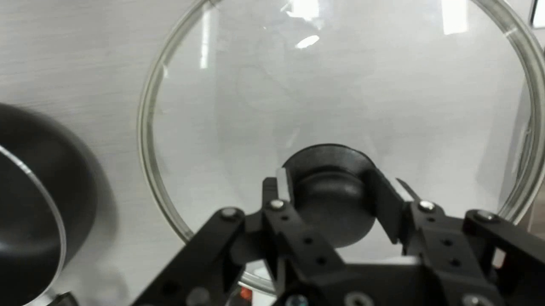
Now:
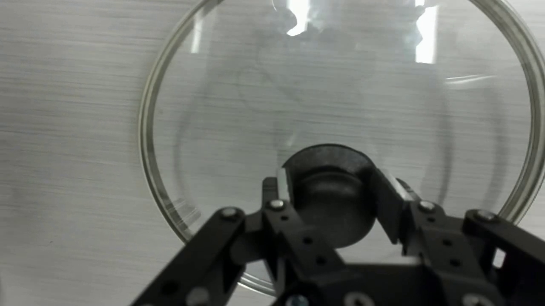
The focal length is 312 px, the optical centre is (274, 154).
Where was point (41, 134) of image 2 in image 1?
hidden
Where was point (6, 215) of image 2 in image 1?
[129, 161]
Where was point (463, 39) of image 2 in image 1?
out of view
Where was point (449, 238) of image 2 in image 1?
on the gripper
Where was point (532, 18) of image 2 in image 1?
out of view
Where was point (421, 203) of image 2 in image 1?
on the gripper
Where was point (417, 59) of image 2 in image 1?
out of view
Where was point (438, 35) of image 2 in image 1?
out of view
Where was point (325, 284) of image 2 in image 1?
on the gripper
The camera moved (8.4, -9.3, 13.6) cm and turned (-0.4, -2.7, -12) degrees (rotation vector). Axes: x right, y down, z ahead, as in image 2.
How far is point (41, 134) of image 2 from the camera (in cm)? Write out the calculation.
Match in image 1: hidden, so can't triangulate
Estimated depth ≈ 26.9 cm
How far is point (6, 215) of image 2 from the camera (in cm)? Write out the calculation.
Match in image 1: (129, 161)
Lens distortion: small
Without the rotation = (129, 161) rotated by (0.4, 2.7, 12) degrees = (148, 131)
Disparity in x = 148 − 6 = 142 px
Pixels from centre = 148 − 274 = -126 px
Depth = (focal length × move right − pixels from centre × move ahead) / disparity = (312 × 8.4 − (-126) × 13.6) / 142 = (2620.8 − (-1713.6)) / 142 = 4334.4 / 142 = 30.5 cm
